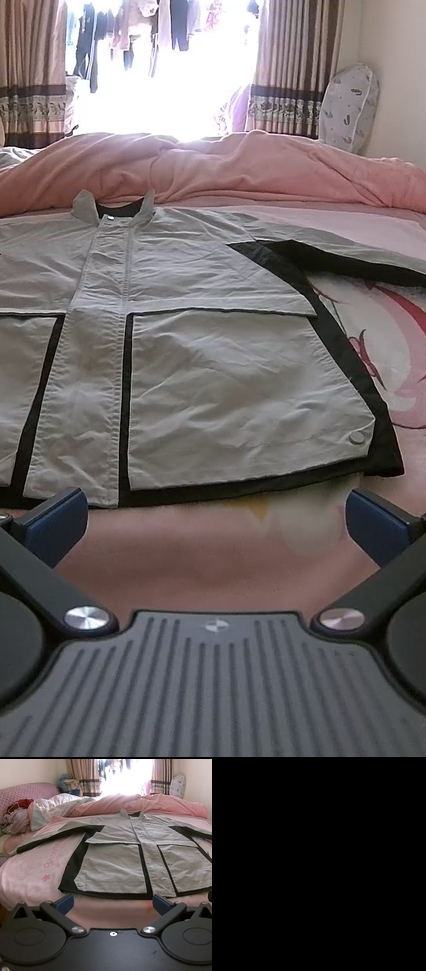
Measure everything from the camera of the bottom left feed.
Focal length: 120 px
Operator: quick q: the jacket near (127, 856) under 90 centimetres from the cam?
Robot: yes
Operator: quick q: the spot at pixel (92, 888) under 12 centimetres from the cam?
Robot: no
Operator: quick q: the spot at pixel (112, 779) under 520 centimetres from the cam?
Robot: yes
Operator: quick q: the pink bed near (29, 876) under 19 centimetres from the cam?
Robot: no
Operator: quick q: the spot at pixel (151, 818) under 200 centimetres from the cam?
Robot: yes
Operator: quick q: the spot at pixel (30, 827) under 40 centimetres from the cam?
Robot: no
